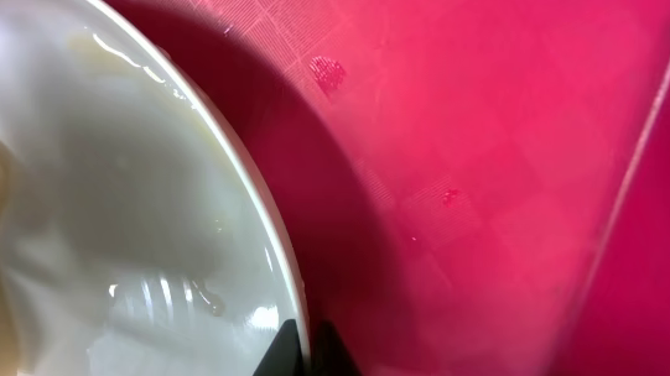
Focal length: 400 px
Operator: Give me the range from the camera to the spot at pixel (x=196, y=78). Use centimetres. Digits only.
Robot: 9.2
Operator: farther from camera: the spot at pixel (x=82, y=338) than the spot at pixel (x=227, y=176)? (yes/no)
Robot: Yes
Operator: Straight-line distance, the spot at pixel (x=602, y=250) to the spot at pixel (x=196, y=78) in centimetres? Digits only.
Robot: 9.2
